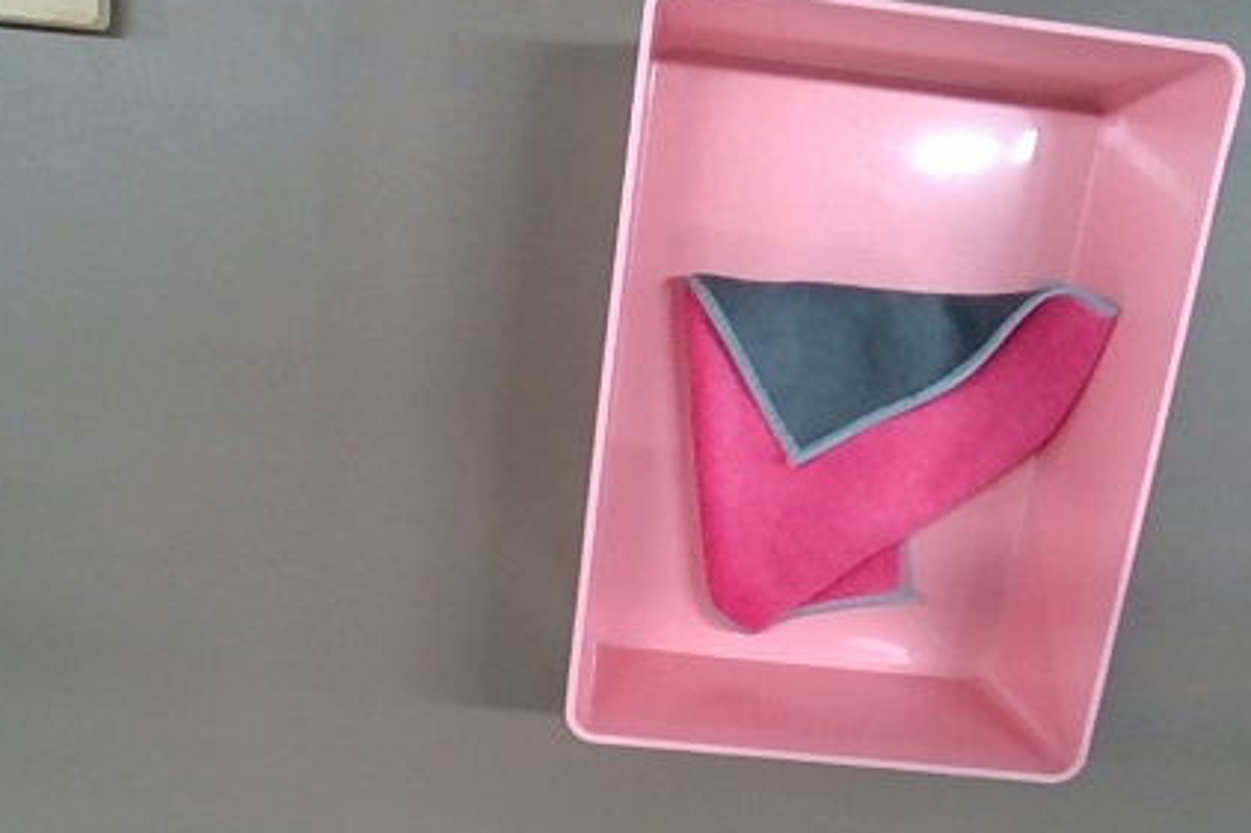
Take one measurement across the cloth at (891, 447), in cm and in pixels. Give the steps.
Real size ≈ 15.1 cm
Opposite edges: (887, 584), (897, 290)
Apparent size = √((897 - 887)² + (584 - 290)²) = 294 px
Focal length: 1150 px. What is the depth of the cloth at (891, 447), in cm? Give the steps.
Distance = focal length · real size / apparent size = 1150 · 15.1 / 294 = 59.1 cm
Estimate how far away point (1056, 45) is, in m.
0.47
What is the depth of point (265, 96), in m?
0.54
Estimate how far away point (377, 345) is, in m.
0.57
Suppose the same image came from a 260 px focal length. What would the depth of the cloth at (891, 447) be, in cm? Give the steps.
Distance = focal length · real size / apparent size = 260 · 15.1 / 294 = 13.4 cm
